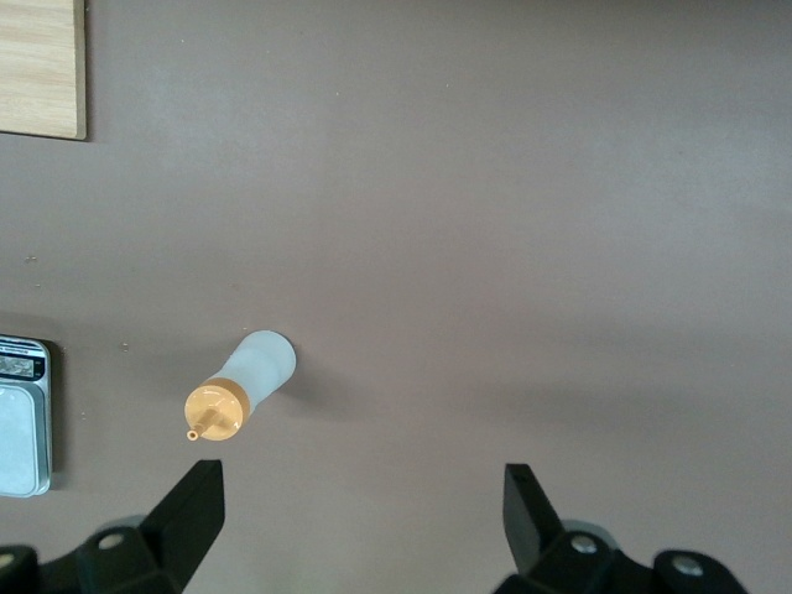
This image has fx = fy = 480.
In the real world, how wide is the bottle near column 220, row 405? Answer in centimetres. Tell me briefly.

The bottle near column 220, row 405 is approximately 4.7 cm in width.

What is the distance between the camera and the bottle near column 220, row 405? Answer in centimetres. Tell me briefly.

Measured from the camera, the bottle near column 220, row 405 is 41.5 cm away.

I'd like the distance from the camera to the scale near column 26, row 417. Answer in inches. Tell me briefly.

From the lens, the scale near column 26, row 417 is about 22.2 in away.

